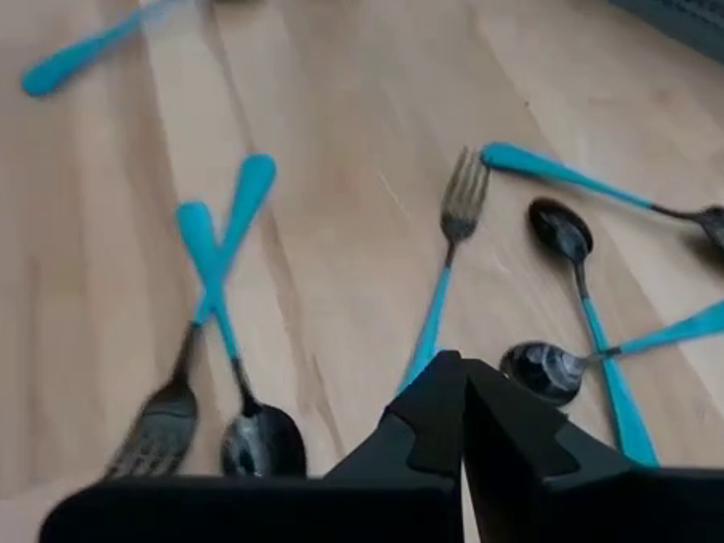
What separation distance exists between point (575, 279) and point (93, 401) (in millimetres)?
245

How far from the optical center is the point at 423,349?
255 millimetres

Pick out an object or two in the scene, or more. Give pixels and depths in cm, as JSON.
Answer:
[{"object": "fork", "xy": [450, 196], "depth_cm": 30.6}]

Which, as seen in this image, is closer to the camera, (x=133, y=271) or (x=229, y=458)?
(x=229, y=458)

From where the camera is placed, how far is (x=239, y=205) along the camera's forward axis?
293 mm

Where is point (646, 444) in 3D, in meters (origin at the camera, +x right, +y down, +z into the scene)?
(0.136, 0.083, 0.234)

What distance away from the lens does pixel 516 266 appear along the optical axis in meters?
0.285

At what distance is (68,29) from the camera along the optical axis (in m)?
0.360

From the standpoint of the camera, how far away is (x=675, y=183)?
32.4 centimetres

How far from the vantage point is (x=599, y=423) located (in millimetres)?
241

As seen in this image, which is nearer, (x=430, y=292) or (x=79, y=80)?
(x=430, y=292)

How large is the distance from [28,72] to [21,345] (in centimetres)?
18.0

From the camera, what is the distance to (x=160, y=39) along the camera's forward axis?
0.362m

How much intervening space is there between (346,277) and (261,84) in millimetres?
154

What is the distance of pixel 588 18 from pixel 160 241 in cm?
37.2

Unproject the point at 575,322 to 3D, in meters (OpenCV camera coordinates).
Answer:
(0.115, 0.028, 0.269)

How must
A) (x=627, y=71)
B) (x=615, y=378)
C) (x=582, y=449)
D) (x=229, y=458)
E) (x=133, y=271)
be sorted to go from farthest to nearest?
(x=627, y=71) > (x=133, y=271) > (x=615, y=378) > (x=229, y=458) > (x=582, y=449)

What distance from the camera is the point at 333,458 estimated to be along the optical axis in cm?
22.9
